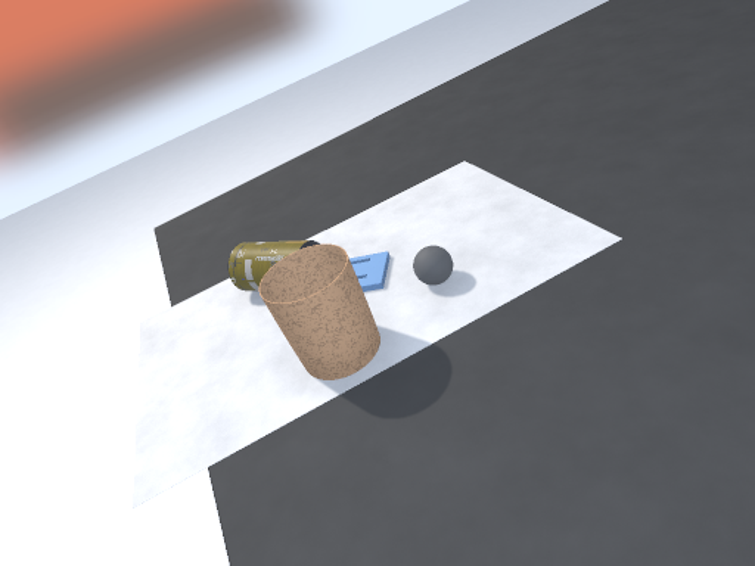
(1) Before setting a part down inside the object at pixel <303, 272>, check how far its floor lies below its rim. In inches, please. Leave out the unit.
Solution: 4
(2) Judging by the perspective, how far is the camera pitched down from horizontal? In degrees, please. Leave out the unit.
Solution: 34
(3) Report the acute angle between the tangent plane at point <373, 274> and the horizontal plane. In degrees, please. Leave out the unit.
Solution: 1
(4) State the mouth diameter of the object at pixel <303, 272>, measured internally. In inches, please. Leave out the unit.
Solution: 3
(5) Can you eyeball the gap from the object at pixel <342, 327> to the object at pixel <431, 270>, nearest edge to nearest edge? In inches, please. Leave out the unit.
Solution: 3
